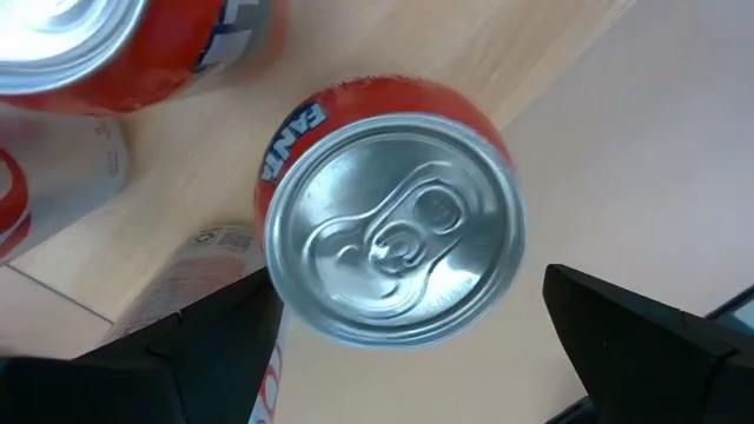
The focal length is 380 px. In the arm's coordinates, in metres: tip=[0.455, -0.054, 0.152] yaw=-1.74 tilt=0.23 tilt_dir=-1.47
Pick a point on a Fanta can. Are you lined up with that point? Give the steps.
Fanta can: pixel (395, 240)
Going straight down, the gripper lands at: (416, 281)
Offset right in the image ≈ -0.011 m
Offset up in the image ≈ 0.021 m
Image right, in the arm's axes = (cos(yaw), sin(yaw)) = (cos(-1.74), sin(-1.74)) = (-0.168, -0.986)
Image up, in the arm's axes = (-sin(yaw), cos(yaw)) = (0.986, -0.168)
Move = offset right × image right + offset up × image up = -0.011 × (-0.168, -0.986) + 0.021 × (0.986, -0.168) = (0.023, 0.007) m
Target = tip + move = (0.455, -0.054) + (0.023, 0.007) = (0.478, -0.047) m
Length of the move = √(0.023² + 0.007²) = 0.024 m
Lined up (within 0.02 m)? 0.024 ≥ 0.02, so no
